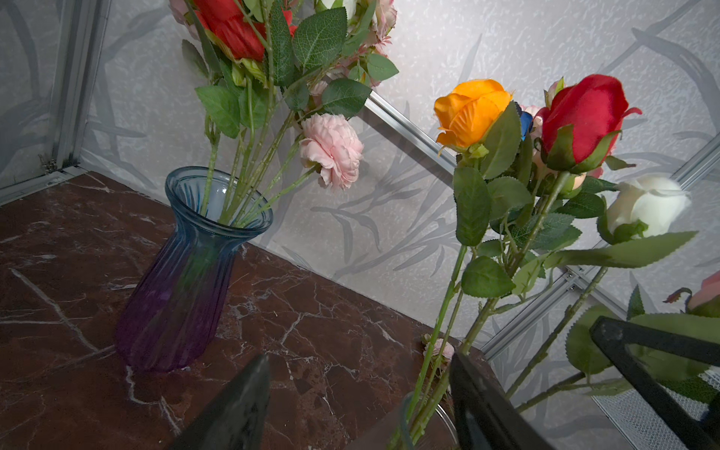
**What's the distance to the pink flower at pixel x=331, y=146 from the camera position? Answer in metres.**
0.251 m

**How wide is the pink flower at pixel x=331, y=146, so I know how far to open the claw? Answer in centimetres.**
6.3 cm

